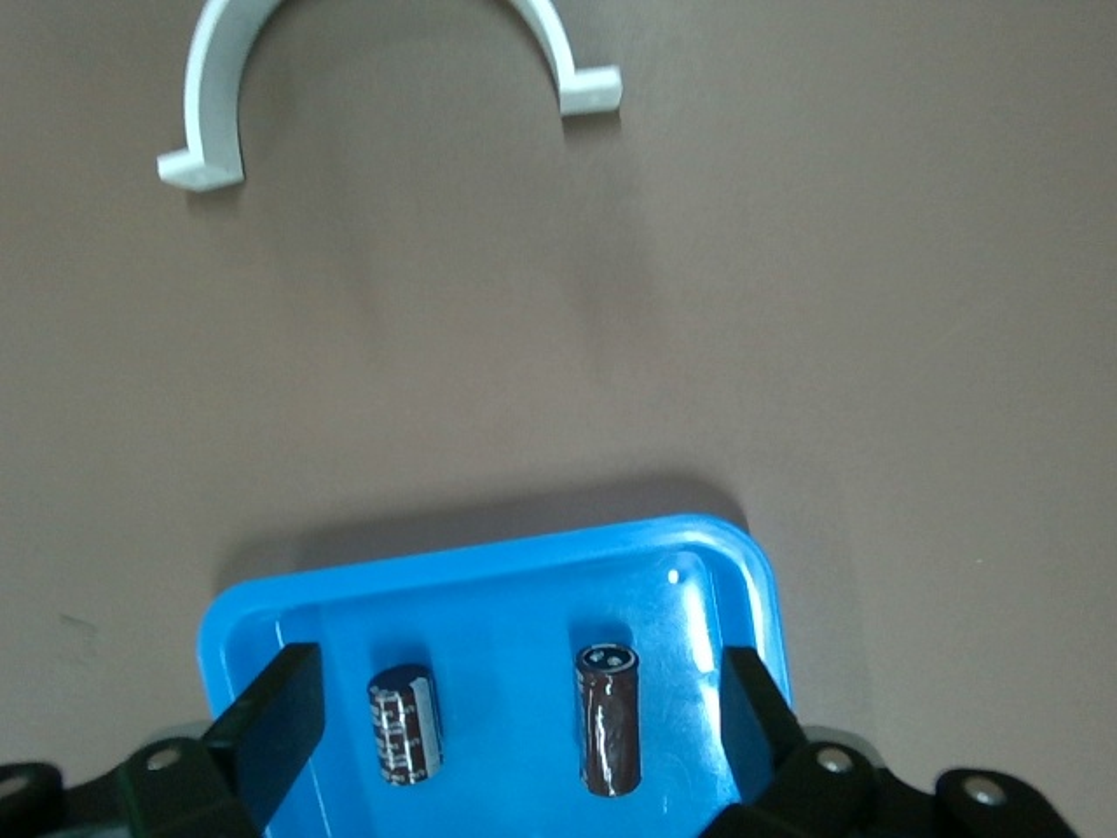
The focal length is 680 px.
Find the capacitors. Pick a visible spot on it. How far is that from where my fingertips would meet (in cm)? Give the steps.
Where the fingertips would meet: pixel (521, 682), depth: about 16.4 cm
Capacitors: pixel (404, 727), depth: about 30.8 cm
Ahead = object depth - fingertip depth = 30.8 - 16.4 = 14.4 cm
Right of the fingertips: about -6.3 cm
Down from the fingertips: about 7.5 cm
Total distance = sqrt(ahead^2 + right^2 + down^2) = sqrt(14.4^2 + (-6.3)^2 + 7.5^2) = 17.4 cm
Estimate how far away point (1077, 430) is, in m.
0.300
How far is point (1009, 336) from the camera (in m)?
0.296
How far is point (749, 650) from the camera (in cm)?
14.5
